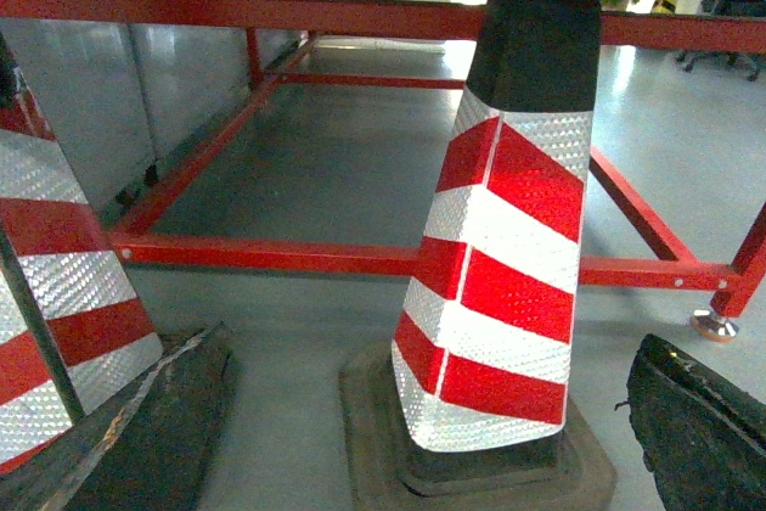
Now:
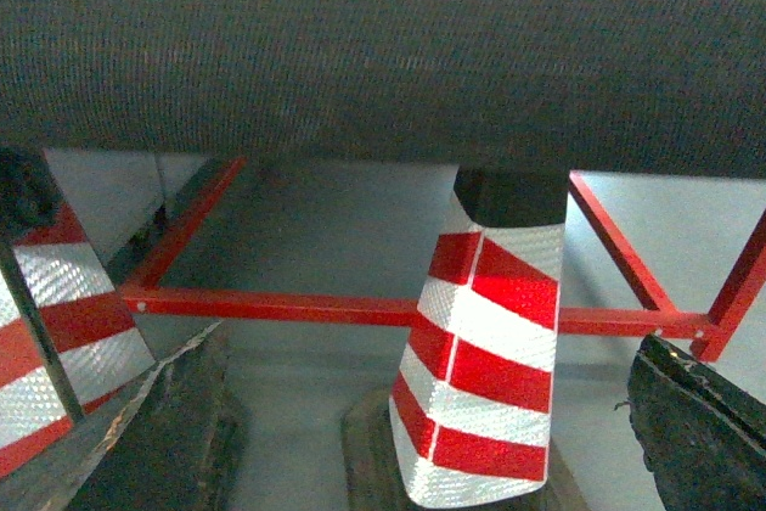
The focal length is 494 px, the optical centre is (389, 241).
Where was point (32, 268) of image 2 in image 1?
[31, 268]
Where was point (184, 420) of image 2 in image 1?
on the gripper
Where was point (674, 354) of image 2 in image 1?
on the gripper
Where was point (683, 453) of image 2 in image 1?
on the gripper
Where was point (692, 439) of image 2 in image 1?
on the gripper
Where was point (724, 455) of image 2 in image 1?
on the gripper
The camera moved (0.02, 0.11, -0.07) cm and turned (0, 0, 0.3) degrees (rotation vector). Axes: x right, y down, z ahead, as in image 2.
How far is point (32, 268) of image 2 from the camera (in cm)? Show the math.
Same point in image 1: (31, 268)
Lens distortion: small
Corrected for the turn = (31, 268) rotated by (0, 0, -0.3) degrees = (31, 270)
Disparity in y = 270 - 268 = 2 px, too small to triangulate
Depth ≈ 53.3 cm
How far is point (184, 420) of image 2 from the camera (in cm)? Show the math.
Same point in image 1: it moves with the camera, so can't triangulate
Depth ≈ 7.1 cm
